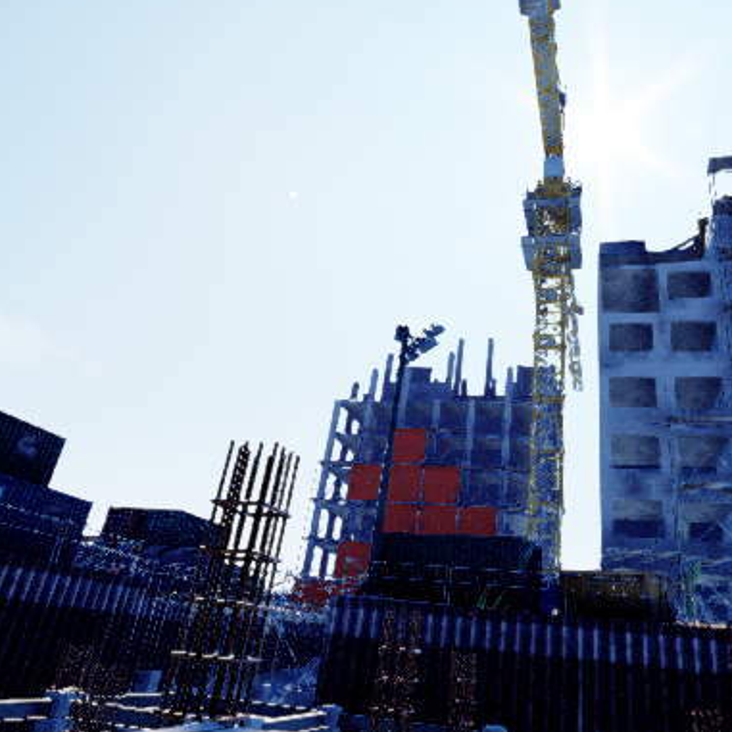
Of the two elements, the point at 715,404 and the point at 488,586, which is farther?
the point at 715,404

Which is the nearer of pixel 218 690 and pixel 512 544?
pixel 218 690

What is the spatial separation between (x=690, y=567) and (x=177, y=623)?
27.6 m

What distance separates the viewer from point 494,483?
65.8 metres

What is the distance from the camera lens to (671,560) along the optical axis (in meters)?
32.3

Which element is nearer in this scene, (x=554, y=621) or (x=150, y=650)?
(x=554, y=621)

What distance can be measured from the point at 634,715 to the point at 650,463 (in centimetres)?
2785

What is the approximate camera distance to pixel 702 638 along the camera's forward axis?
1803 cm

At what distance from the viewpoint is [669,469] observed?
1367 inches

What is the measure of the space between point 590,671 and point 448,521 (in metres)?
42.1

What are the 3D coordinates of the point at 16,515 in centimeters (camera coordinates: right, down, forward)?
(-1186, 519, 2374)

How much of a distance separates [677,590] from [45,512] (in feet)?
99.9

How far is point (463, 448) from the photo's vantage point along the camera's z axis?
63.1 metres

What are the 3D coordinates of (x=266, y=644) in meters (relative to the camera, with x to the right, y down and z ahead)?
(-6.02, 18.11, 42.09)

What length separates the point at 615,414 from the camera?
3729 cm

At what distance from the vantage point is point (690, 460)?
133ft

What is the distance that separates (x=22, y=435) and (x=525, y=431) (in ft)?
187

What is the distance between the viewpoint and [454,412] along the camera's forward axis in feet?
232

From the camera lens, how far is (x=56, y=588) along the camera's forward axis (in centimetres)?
2229

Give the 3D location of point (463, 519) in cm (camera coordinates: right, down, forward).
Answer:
(1009, 1508, 6000)

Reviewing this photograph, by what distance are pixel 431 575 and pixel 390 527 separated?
39958 millimetres

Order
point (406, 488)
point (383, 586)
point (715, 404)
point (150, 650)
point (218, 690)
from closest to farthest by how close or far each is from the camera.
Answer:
1. point (218, 690)
2. point (383, 586)
3. point (150, 650)
4. point (715, 404)
5. point (406, 488)

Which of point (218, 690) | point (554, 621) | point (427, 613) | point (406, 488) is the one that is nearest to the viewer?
point (218, 690)
